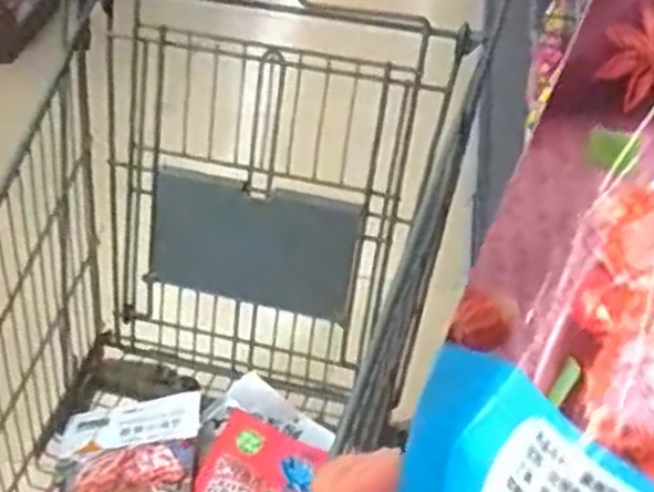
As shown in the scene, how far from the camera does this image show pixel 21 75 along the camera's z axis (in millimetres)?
2697

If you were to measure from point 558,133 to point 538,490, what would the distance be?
2.40 inches

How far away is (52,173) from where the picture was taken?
981 millimetres

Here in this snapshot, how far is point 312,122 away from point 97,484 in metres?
0.500

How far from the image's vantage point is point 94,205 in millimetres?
1125

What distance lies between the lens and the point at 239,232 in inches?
42.84

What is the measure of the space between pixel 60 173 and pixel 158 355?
0.322 metres

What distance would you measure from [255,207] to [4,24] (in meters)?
1.908

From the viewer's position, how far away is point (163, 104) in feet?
3.465

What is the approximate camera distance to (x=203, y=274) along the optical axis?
1124mm

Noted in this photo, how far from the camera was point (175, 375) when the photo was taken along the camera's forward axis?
4.023 ft

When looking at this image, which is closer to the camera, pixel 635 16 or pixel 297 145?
pixel 635 16

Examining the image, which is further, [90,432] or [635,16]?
[90,432]

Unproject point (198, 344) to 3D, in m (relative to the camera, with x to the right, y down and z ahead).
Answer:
(-0.178, 0.136, 1.168)

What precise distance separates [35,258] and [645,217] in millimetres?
914

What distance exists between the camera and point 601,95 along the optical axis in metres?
0.143

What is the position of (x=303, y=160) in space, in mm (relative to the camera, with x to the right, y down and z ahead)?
(-29, -104, 1042)

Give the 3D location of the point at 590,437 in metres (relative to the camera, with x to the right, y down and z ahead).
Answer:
(0.043, 0.031, 0.139)

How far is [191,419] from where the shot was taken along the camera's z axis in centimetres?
105.3

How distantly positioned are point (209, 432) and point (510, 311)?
0.938m

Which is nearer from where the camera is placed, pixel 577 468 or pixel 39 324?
pixel 577 468
